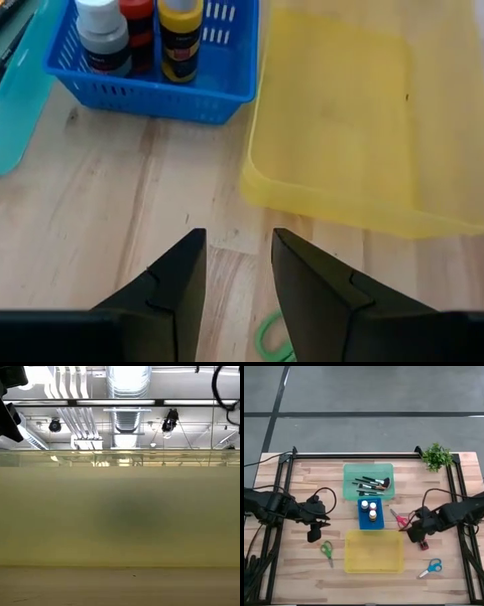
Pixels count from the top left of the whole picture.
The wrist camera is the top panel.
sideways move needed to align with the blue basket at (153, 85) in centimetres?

left by 5.2 cm

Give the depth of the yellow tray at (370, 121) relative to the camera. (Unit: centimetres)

~31.9 cm

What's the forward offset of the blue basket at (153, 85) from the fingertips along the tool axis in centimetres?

~14.4 cm

